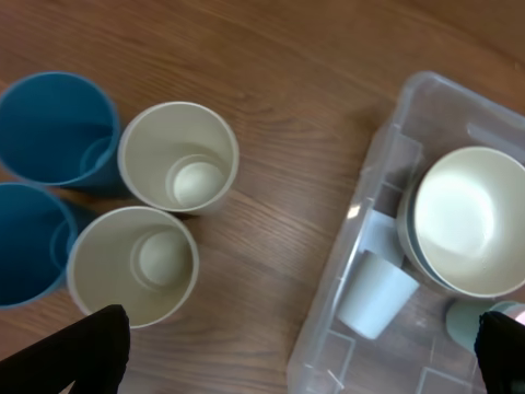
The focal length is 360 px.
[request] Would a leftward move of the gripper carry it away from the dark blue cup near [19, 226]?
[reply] No
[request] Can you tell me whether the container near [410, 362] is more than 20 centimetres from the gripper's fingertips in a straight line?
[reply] Yes
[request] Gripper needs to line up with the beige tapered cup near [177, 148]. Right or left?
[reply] Left
